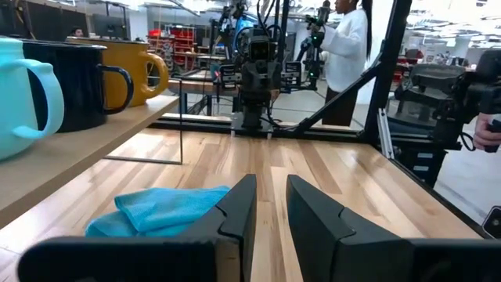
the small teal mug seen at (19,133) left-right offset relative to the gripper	Left 7.4 in
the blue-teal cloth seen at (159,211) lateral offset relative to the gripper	Left 5.1 in
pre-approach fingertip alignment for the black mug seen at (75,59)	Left 7.5 in / up 1.9 in
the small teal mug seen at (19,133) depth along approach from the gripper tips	3.3 in
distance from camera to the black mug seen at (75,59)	10.0 in
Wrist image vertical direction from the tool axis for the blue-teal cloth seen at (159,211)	Down
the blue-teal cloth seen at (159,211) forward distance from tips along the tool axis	7.0 in
